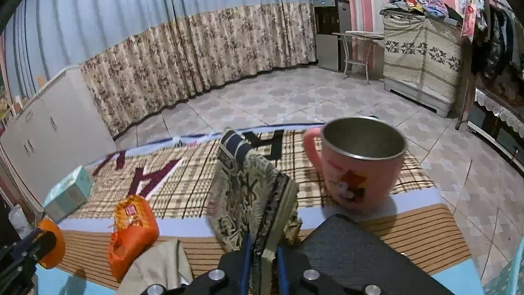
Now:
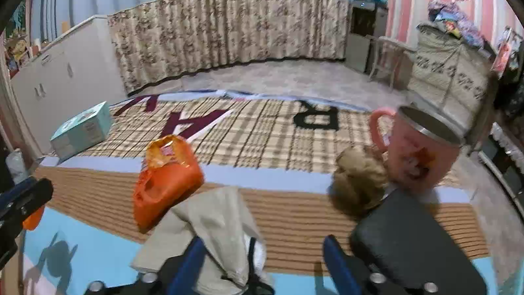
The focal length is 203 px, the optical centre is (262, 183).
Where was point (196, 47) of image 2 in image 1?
[170, 80]
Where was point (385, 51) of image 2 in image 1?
[355, 44]
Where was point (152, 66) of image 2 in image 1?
[132, 106]
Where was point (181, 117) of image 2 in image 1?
[144, 172]
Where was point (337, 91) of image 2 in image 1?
[314, 95]
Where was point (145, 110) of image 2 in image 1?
[116, 167]
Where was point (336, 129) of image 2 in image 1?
[278, 157]
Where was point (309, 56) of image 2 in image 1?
[282, 66]
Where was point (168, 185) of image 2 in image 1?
[129, 245]
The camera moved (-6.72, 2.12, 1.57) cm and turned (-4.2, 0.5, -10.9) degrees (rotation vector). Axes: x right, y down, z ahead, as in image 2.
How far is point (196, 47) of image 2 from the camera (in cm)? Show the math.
In image 1: (170, 80)
Lens distortion: too large to triangulate
Depth ~ 165.8 cm
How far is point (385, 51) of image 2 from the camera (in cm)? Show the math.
In image 1: (355, 44)
Lens distortion: too large to triangulate
Depth ~ 168.3 cm
